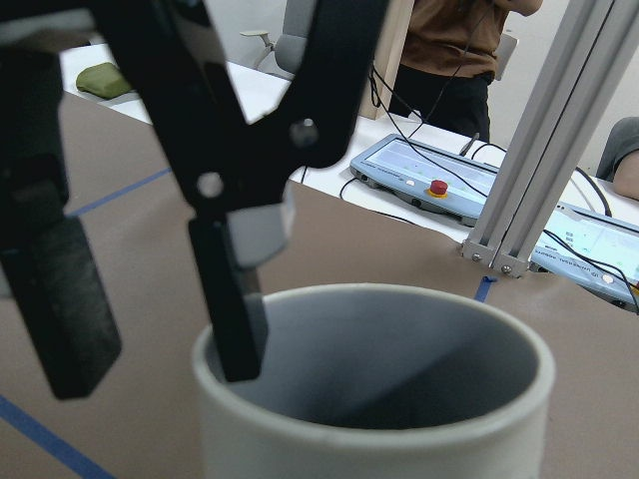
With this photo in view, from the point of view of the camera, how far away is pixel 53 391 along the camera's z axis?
0.339ft

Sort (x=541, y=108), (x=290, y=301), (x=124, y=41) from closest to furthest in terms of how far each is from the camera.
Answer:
(x=124, y=41)
(x=290, y=301)
(x=541, y=108)

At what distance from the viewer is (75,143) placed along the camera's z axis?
1.980 ft

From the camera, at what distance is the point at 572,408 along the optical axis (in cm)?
36.8

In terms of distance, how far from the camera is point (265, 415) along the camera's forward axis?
9.0cm

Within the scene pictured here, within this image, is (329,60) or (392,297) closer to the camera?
(329,60)

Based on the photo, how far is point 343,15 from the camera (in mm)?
87

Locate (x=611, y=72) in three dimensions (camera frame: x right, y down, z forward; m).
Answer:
(0.240, -0.136, 0.377)

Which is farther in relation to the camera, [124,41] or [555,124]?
[555,124]

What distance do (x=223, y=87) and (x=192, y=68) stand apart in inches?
0.55

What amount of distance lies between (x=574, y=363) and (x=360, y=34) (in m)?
0.42

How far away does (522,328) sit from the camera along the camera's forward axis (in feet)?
0.40

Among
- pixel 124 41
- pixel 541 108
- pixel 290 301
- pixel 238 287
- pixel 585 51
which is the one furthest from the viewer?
pixel 541 108

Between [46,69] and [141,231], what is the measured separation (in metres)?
0.39

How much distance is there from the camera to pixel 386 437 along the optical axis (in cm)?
8.5

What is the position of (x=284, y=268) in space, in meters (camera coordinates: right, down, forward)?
(-0.035, 0.031, 0.456)

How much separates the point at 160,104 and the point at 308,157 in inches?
1.24

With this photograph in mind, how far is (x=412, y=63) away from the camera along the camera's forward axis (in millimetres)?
1313

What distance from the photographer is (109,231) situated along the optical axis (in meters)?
0.46

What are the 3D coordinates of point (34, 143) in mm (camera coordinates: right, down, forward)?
(-62, -21, 100)

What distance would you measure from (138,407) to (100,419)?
24mm

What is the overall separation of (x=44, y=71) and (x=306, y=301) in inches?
3.65

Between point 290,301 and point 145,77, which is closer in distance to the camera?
point 145,77
